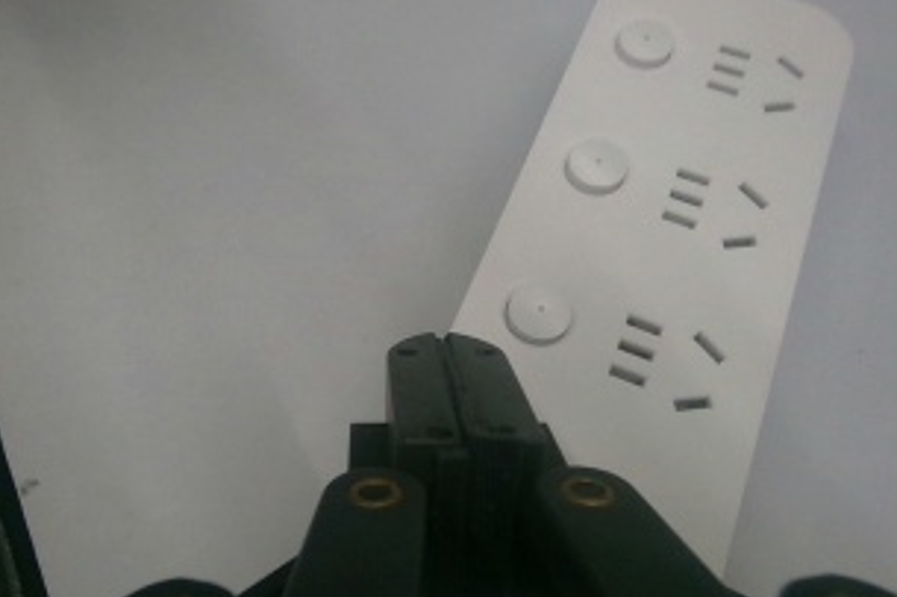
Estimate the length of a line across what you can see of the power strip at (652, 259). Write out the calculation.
Actual span ~ 6.8 cm
Edge pixels: (498, 221), (792, 295)
Span in the image = sqrt((792 - 498)**2 + (295 - 221)**2) = 303 px
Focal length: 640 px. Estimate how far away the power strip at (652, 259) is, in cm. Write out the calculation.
Distance from the camera = focal length * actual span / span in the image = 640 * 6.8 / 303 = 14.4 cm
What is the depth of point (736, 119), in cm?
16.2
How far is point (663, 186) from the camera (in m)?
0.155
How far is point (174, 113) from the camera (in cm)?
20.9
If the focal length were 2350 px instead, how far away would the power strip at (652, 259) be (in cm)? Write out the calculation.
Distance from the camera = focal length * actual span / span in the image = 2350 * 6.8 / 303 = 52.7 cm
